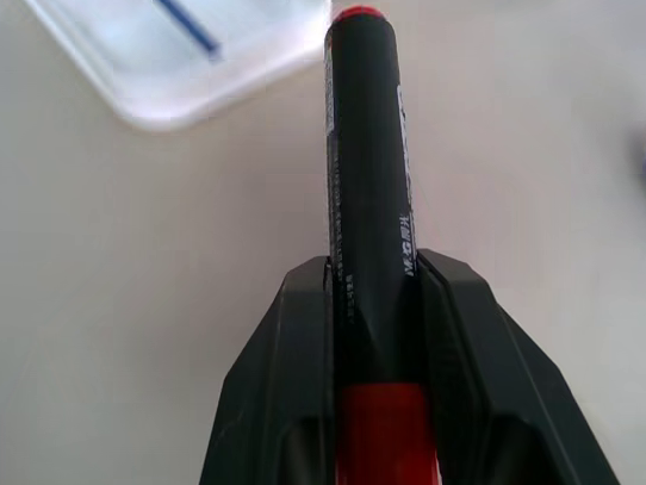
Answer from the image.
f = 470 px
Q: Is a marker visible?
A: yes
